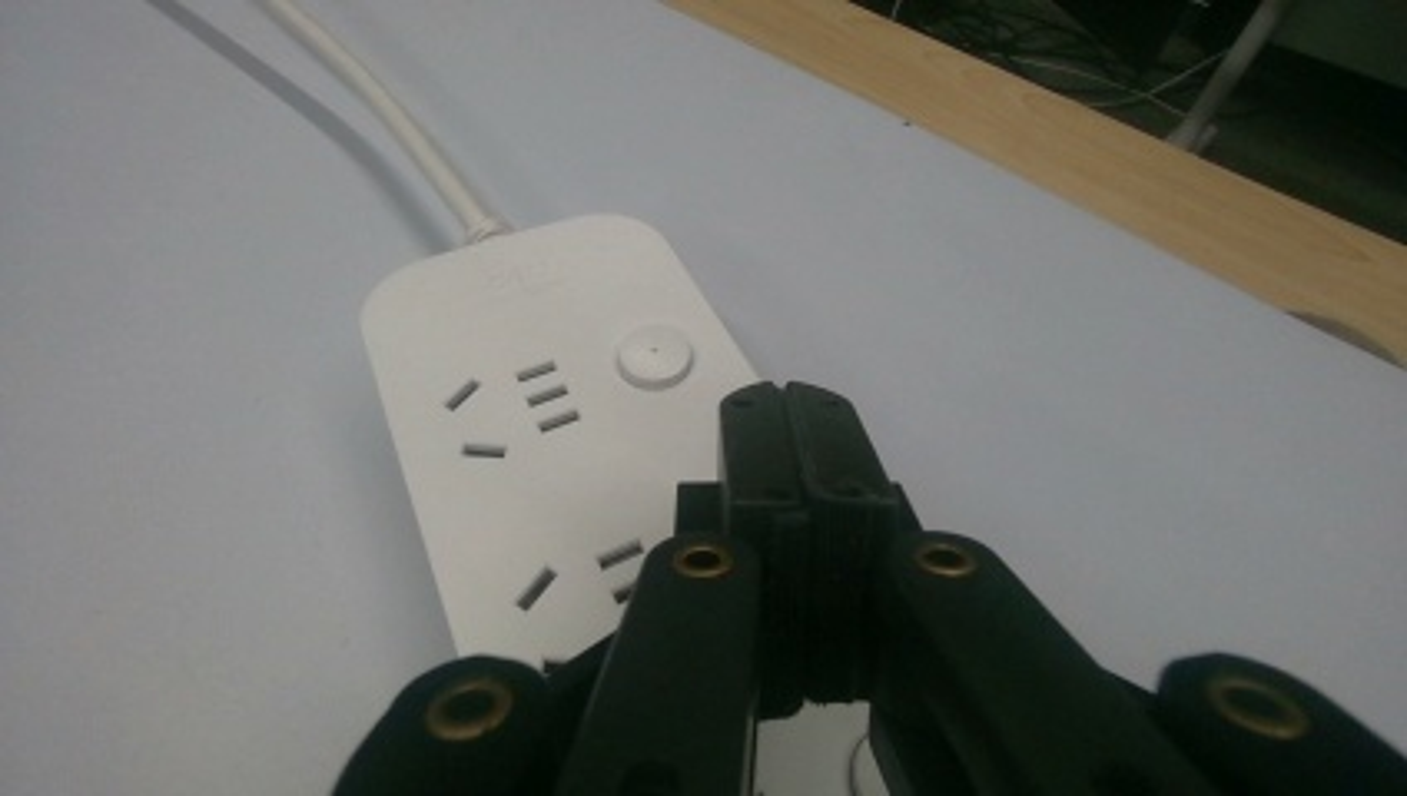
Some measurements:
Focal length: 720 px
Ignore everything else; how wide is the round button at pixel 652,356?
14 millimeters
